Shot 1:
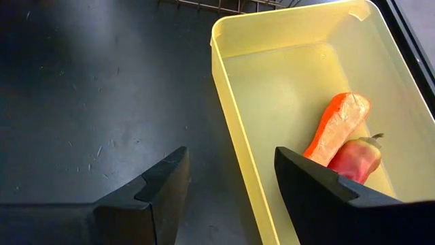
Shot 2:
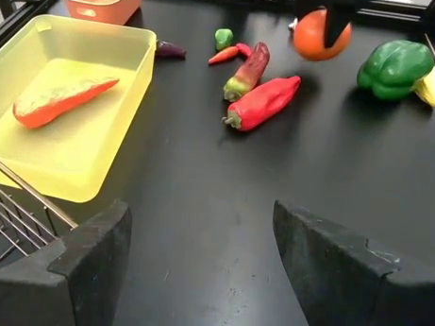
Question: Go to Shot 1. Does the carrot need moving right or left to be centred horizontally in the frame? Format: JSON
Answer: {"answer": "left"}

